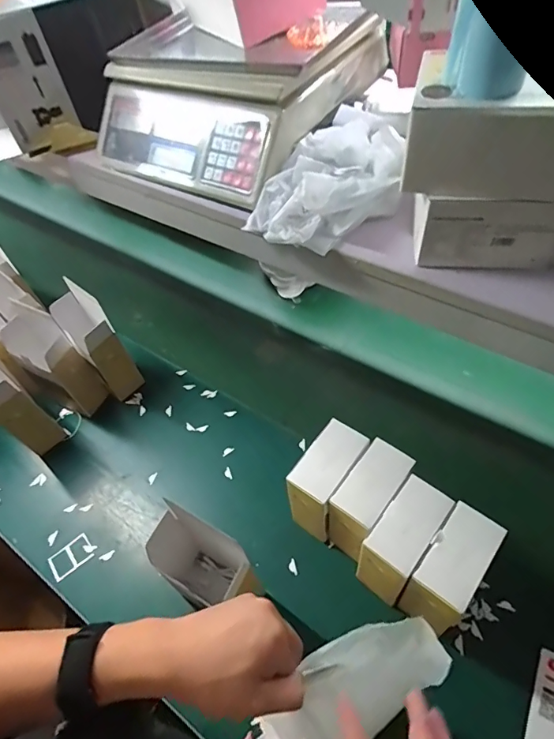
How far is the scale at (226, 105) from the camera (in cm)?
57.9
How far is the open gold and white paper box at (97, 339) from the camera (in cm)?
88.1
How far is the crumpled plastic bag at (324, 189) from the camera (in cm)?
47.5
